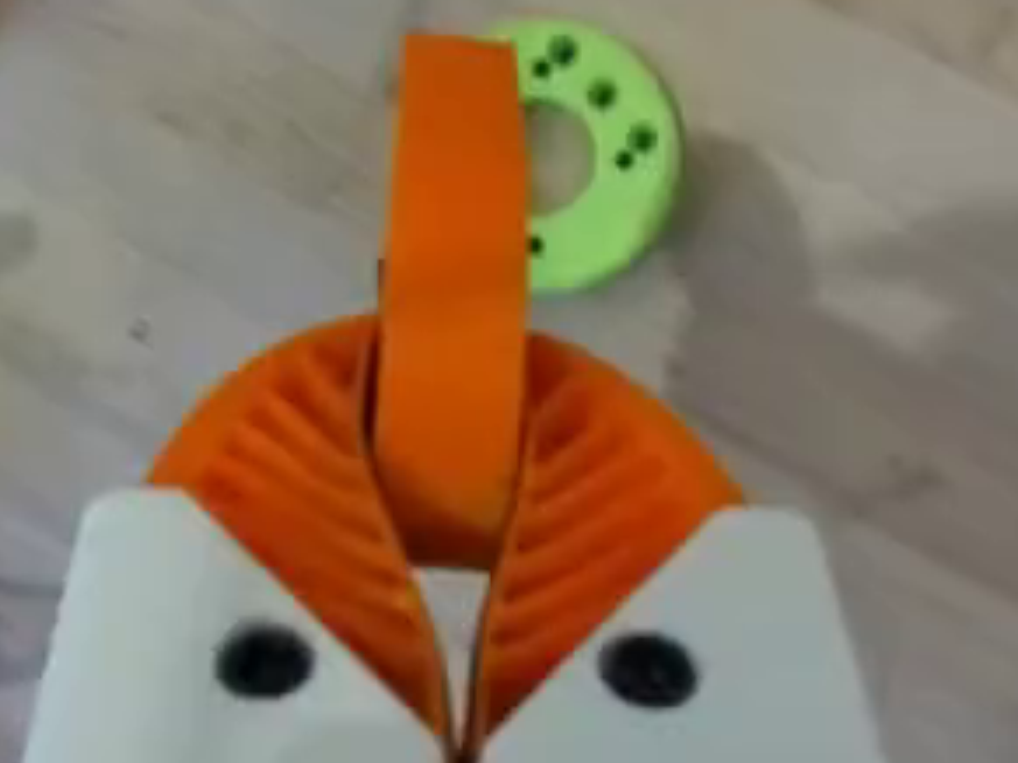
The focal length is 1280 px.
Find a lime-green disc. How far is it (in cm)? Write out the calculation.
Location: (582, 75)
Edges: (579, 26), (616, 272)
Size in the image = √((616 − 579)² + (272 − 26)²) = 249 px
True size ≈ 8.1 cm
Distance from the camera = focal length × true size / size in the image = 1280 × 8.1 / 249 = 41.6 cm
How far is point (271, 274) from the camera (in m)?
0.471
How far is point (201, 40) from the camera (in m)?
0.474
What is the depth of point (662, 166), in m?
0.411
